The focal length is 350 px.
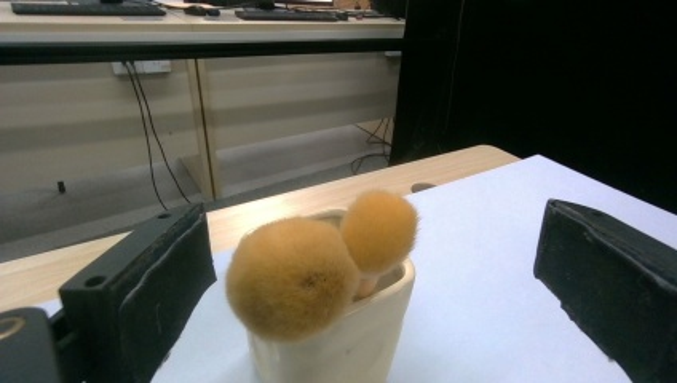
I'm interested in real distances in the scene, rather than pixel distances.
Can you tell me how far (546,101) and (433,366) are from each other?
1094 mm

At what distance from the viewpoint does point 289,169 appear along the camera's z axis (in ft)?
6.057

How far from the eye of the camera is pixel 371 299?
0.560 feet

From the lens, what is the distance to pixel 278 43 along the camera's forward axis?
0.991 meters

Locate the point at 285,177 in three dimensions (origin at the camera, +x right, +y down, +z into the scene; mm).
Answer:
(-283, -72, 1819)

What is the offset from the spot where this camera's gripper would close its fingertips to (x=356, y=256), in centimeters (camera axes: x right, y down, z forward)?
(-0.3, 1.7, 1.6)

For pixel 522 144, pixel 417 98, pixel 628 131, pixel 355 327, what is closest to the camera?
pixel 355 327

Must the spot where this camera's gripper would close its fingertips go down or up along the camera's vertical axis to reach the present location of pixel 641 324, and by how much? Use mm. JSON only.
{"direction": "down", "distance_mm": 17}

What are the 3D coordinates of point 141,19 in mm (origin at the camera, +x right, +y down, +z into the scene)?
(-657, -571, 1142)

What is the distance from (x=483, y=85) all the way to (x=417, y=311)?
1216 millimetres

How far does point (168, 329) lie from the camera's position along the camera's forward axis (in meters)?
0.073

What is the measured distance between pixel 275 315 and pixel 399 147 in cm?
145.2

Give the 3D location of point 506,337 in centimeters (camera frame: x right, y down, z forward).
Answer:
(13.9, 12.1, 28.5)

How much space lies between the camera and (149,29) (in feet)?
3.558

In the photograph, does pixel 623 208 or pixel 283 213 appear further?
pixel 623 208

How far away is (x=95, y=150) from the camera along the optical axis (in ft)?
3.890

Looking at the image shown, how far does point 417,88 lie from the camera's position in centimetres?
137.4

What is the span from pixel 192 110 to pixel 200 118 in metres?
0.043

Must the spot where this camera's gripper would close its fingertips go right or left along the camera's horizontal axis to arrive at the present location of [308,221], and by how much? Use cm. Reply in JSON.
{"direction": "left", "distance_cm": 2.0}

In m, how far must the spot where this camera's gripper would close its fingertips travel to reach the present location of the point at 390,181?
0.426

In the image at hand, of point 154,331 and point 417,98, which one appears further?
point 417,98

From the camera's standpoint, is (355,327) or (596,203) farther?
(596,203)

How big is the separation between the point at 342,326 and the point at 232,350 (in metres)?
0.136

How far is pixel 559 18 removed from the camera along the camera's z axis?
39.95 inches

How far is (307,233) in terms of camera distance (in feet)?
0.367

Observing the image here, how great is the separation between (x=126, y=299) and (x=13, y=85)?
1320 millimetres

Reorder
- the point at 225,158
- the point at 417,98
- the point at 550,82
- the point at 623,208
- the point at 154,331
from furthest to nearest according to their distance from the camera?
the point at 225,158 > the point at 417,98 > the point at 550,82 > the point at 623,208 > the point at 154,331
